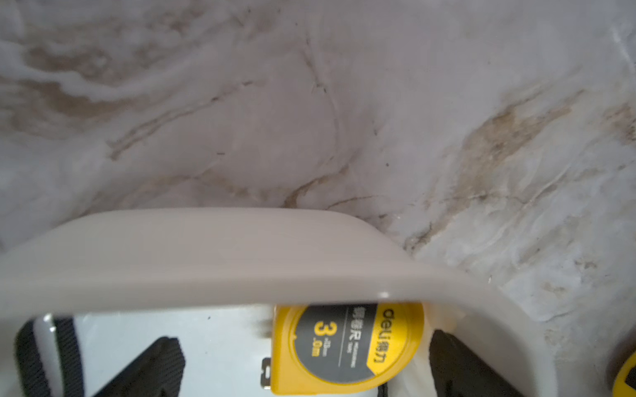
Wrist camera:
Q1. Which is the more faraway one, pixel (460, 132) or pixel (438, 335)?
A1. Pixel (460, 132).

Q2. Which is at a greater distance from the camera, pixel (560, 126) or pixel (240, 92)?
A2. Pixel (560, 126).

Q3. camera to pixel (189, 140) distance pls
A3. 9.3 cm.

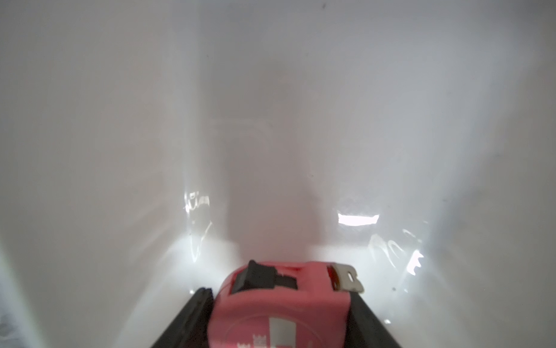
Q4. Which is the more faraway one, pixel (416, 239) or pixel (251, 23)?
A4. Pixel (416, 239).

Q5. camera to pixel (332, 58) distance pls
A5. 8.4 cm.

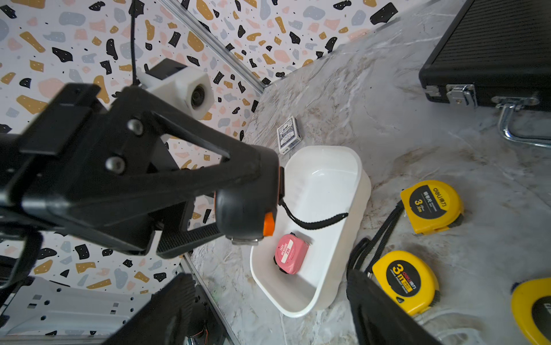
Q6. Which is the more faraway one, pixel (453, 291) or pixel (83, 232)?
A6. Pixel (453, 291).

Q7. camera to pixel (299, 187) distance pls
A7. 42.1 cm.

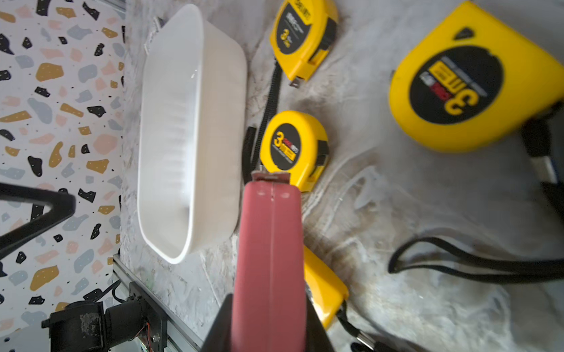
Q8. Which is the more faraway one, pixel (159, 182) or pixel (405, 0)?
A8. Pixel (159, 182).

Q9. camera to pixel (35, 196) distance pls
A9. 15.1 cm.

